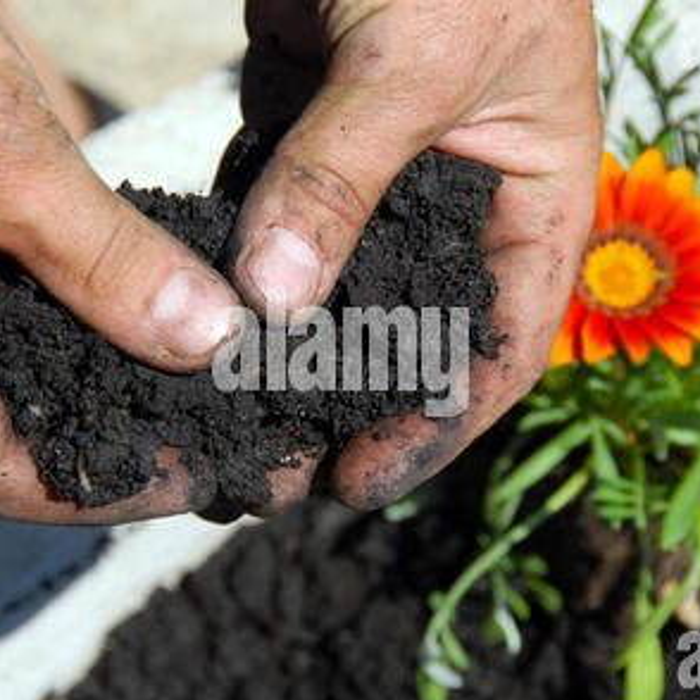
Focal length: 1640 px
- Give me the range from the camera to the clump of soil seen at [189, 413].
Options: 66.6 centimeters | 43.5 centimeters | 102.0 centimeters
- 43.5 centimeters
